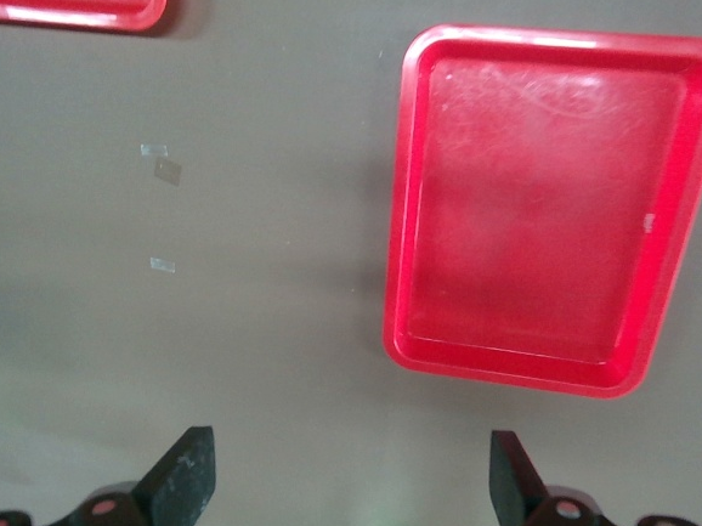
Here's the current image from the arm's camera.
Can I get the width of the tray at <556, 148>? Approximately 10.4 inches.
If I'm looking through this camera, how far away is the tray at <556, 148>? Approximately 16.9 inches.
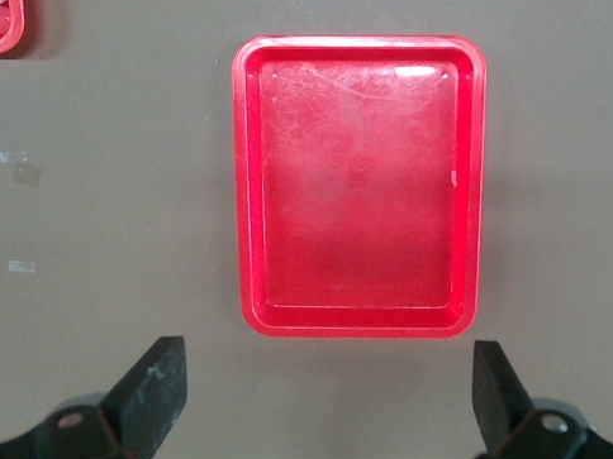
If I'm looking through this camera, how far away is the tray at <359, 129>? Approximately 21.5 inches.
